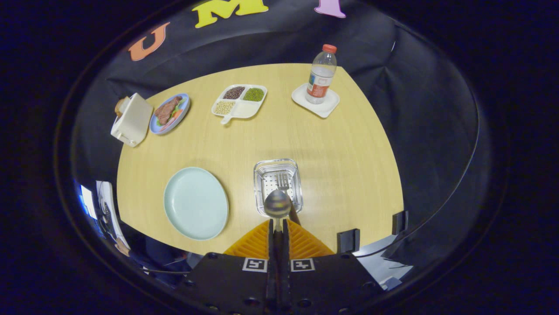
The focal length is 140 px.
is pixel x=267, y=224 more distant from the lens than pixel x=385, y=111
Options: Yes | No
Answer: No
what is distance of the pale green plate seen at x=195, y=203 to the camera
Options: 58.1 cm | 14.5 cm | 29.0 cm
Answer: 29.0 cm
What's the distance from my viewpoint to pixel x=228, y=127?
Options: 36.6 cm | 18.3 cm | 4.6 cm | 9.2 cm
Answer: 36.6 cm
depth check: pixel x=214, y=239 beyond pixel x=376, y=159?
Options: No | Yes
Answer: No
what is distance of pixel x=359, y=162 to the camera
Options: 32.0 cm | 17.8 cm
Answer: 32.0 cm
how far away is pixel x=237, y=125 from the camera in this shot
Options: 10.9 cm | 36.8 cm | 20.0 cm
Answer: 36.8 cm
What distance is there between pixel x=376, y=159 and the pale green plate seen at x=195, y=203?
Options: 33.0 cm | 49.1 cm
Answer: 49.1 cm
